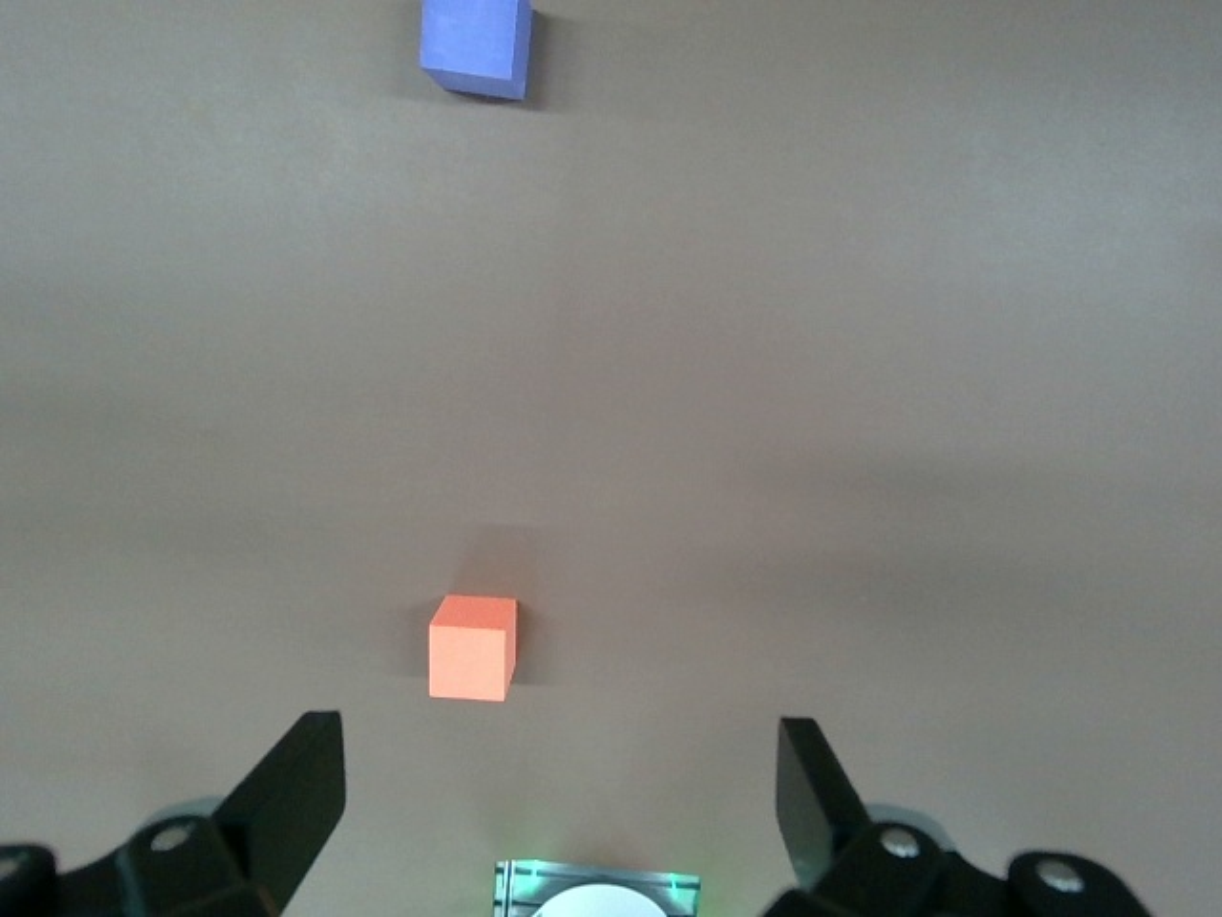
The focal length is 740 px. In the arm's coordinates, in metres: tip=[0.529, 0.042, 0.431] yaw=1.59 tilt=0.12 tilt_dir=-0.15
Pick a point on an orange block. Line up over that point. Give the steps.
Orange block: pixel (472, 631)
Going straight down, the gripper lands at: (607, 409)
Error right in the picture ~ -0.106 m
Error up in the picture ~ -0.166 m
Picture right, in the arm's axes = (cos(yaw), sin(yaw)) = (cos(1.59), sin(1.59)) = (-0.019, 1.000)
Picture up, in the arm's axes = (-sin(yaw), cos(yaw)) = (-1.000, -0.019)
Move = error right * picture right + error up * picture up = -0.106 * (-0.019, 1.000) + (-0.166) * (-1.000, -0.019) = (0.168, -0.103) m
Goal = tip + move = (0.529, 0.042) + (0.168, -0.103) = (0.697, -0.061) m
Distance to move = sqrt(0.168**2 + (-0.103)**2) = 0.197 m
Lined up before moving (within 0.02 m)? 0.197 >= 0.02, so no
